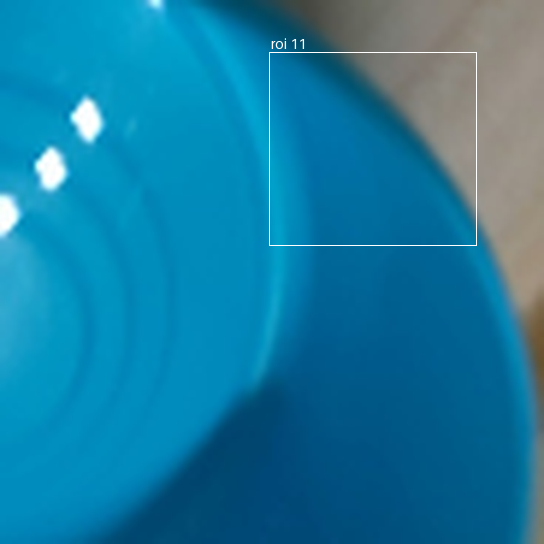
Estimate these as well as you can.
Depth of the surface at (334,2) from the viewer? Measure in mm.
107 millimetres.
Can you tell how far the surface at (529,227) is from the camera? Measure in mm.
139 millimetres.
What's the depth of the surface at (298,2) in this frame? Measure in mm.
106 millimetres.
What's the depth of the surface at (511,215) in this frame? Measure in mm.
137 millimetres.
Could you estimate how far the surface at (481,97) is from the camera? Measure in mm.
123 millimetres.
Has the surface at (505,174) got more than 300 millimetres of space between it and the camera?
No.
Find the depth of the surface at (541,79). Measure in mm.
124 millimetres.
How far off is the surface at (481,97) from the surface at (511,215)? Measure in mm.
22 millimetres.
